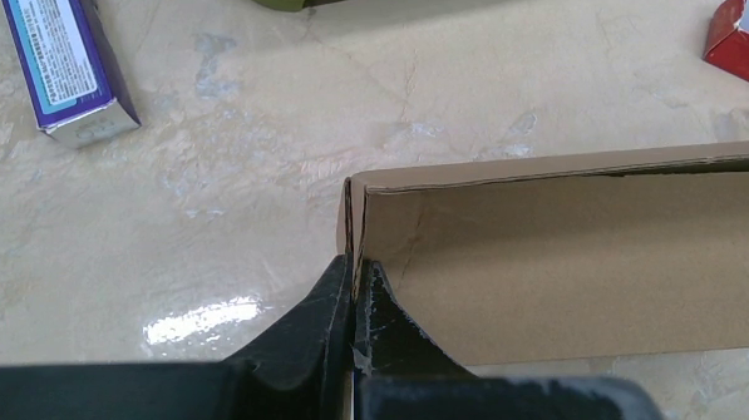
Input: If the red carton at (744, 30) were slid sideways to the nearer side edge of the photo, which edge would it reach, left or right?
Output: Right
Input: If this photo were mirrored left to right, would the purple carton at (74, 80) end up on the left half?
Output: No
